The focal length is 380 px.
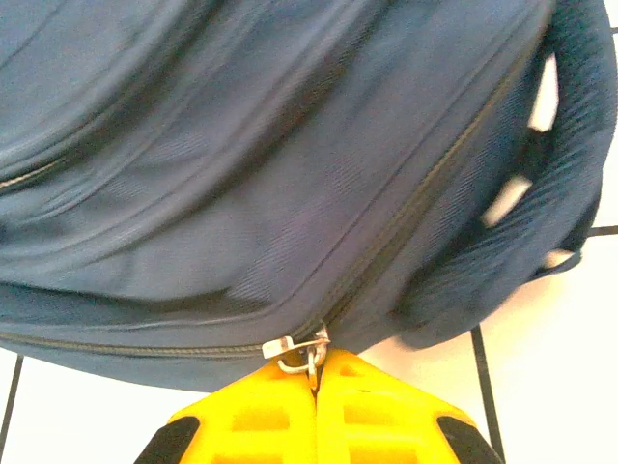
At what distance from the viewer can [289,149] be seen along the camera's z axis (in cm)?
8.6

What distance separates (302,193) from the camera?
0.279 feet

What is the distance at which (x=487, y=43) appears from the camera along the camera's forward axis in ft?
0.253

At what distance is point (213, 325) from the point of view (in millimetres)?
90

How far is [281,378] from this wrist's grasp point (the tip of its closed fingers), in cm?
1.8

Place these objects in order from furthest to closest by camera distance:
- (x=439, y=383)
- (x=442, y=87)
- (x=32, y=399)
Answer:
1. (x=32, y=399)
2. (x=439, y=383)
3. (x=442, y=87)

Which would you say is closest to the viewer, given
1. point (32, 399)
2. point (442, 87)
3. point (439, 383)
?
point (442, 87)

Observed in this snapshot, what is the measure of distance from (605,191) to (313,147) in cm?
14.1

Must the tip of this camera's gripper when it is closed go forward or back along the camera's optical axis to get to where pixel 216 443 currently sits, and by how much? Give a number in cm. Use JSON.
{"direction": "back", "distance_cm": 3.6}

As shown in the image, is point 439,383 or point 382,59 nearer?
point 382,59

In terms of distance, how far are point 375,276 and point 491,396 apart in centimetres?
8.6

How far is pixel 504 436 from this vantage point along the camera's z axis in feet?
0.436

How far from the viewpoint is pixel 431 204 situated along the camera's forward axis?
0.085 meters

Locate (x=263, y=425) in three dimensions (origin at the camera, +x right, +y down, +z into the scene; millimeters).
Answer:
(-9, 35, 71)

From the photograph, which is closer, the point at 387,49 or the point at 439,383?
the point at 387,49

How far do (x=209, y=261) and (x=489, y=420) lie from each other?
11.6cm

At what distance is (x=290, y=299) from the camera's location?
0.085m

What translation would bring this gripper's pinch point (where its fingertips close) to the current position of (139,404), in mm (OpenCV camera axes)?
(-73, 36, 64)

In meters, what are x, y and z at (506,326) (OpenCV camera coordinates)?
(0.076, 0.035, 0.145)

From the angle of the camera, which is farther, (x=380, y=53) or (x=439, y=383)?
(x=439, y=383)

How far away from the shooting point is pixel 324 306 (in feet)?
0.280

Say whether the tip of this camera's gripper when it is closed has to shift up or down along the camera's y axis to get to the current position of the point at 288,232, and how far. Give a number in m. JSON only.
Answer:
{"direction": "up", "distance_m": 0.035}

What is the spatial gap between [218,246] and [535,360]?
124 mm

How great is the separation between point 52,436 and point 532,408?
19.0 cm

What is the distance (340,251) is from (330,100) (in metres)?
0.033

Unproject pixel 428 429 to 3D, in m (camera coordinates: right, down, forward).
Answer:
(0.019, 0.030, 0.059)

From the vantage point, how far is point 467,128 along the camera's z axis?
3.13 inches
